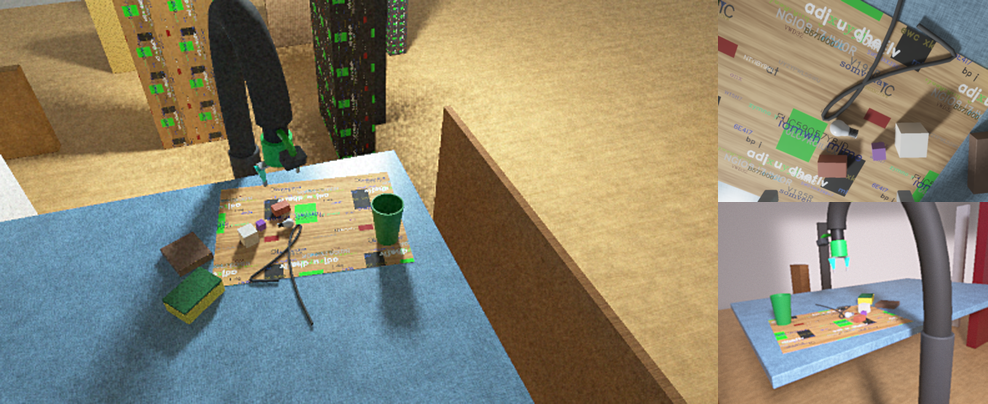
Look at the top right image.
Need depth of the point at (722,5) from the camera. The point at (722,5) sits about 261 millimetres away.
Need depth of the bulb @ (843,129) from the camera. The bulb @ (843,129) sits about 288 millimetres away.
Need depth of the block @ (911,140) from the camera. The block @ (911,140) sits about 275 millimetres away.
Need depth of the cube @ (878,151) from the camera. The cube @ (878,151) sits about 299 millimetres away.
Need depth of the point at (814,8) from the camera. The point at (814,8) sits about 262 millimetres away.
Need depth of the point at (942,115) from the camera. The point at (942,115) sits about 303 millimetres away.
